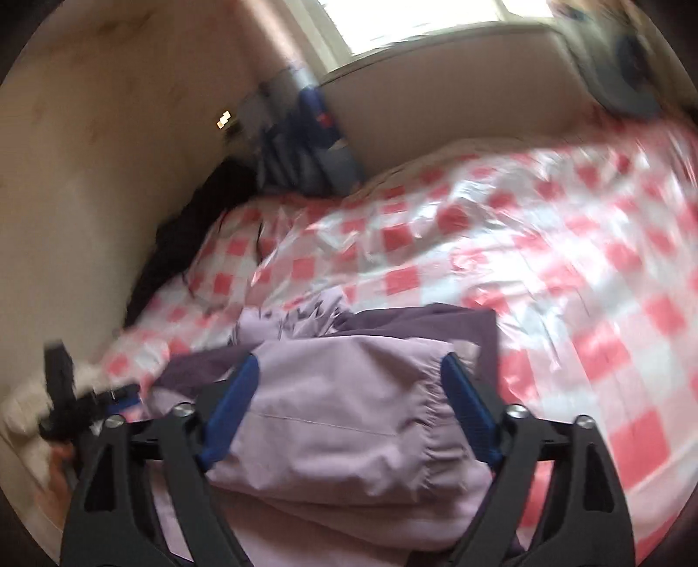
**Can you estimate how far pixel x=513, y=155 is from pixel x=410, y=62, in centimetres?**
Around 44.6 cm.

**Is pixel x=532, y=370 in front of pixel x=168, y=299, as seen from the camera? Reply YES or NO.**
YES.

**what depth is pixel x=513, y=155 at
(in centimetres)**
Around 51.3 cm.

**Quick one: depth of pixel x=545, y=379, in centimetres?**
Around 19.6 cm.

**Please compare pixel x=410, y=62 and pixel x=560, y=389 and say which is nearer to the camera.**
Pixel x=560, y=389.

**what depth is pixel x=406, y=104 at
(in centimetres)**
Around 72.0 cm.

